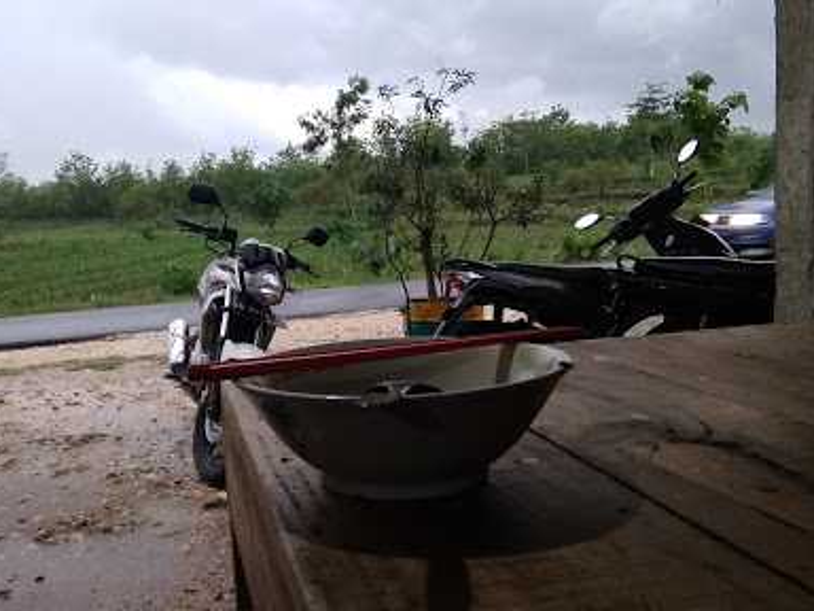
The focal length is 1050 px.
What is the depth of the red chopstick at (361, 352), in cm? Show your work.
Edges: (188, 374), (579, 329)
Real span ≈ 28.0 cm
Span in the image = √((579 − 188)² + (374 − 329)²) = 394 px
Depth = focal length × real span / span in the image = 1050 × 28.0 / 394 = 74.6 cm
